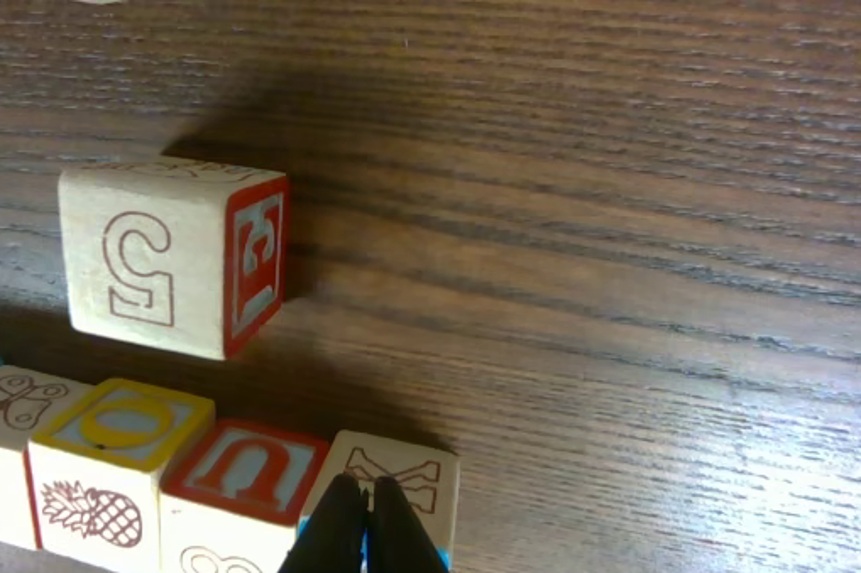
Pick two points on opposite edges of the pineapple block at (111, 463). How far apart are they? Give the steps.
Real span: about 4.1 cm
Edge pixels: (79, 559), (138, 383)
Span in pixels = sqrt((138 - 79)^2 + (559 - 383)^2) = 186 px
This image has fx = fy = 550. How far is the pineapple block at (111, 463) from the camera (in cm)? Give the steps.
Depth = focal length * real span / span in pixels = 550 * 4.1 / 186 = 12.1 cm
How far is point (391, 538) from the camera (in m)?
0.07
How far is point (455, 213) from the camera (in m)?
0.11
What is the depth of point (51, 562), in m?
0.17
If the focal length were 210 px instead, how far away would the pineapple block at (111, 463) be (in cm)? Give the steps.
Depth = focal length * real span / span in pixels = 210 * 4.1 / 186 = 4.6 cm
